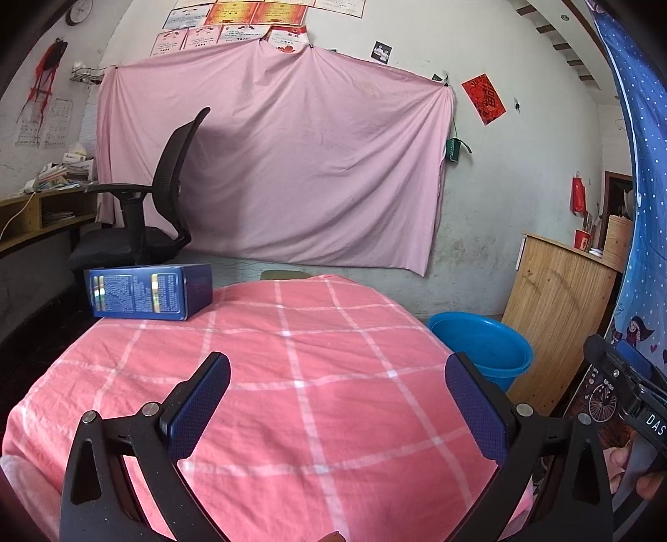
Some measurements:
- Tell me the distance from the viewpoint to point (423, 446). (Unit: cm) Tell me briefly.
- Relative to the camera, point (423, 446) sits at a depth of 17.0 centimeters.
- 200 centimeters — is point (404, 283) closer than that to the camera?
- Yep
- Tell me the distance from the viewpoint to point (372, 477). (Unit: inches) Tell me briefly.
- The estimated depth of point (372, 477) from the camera is 5.7 inches.
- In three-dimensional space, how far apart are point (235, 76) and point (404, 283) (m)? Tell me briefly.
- Point (235, 76) and point (404, 283) are 1.411 meters apart.
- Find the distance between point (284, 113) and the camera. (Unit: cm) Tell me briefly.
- Measured from the camera, point (284, 113) is 95.7 centimeters away.
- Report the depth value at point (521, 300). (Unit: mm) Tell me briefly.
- Point (521, 300) lies at roughly 712 millimeters from the camera.
